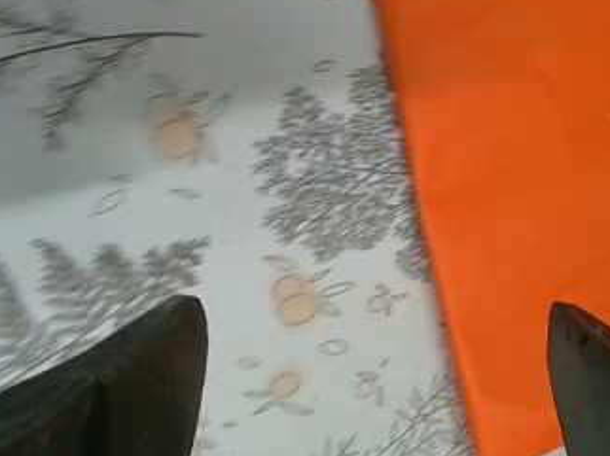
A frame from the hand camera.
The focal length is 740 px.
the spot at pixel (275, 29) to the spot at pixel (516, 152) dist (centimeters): 8.2
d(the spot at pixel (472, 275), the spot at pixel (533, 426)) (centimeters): 6.4
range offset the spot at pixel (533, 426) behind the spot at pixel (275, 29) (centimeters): 6.6
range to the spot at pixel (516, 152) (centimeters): 21.6
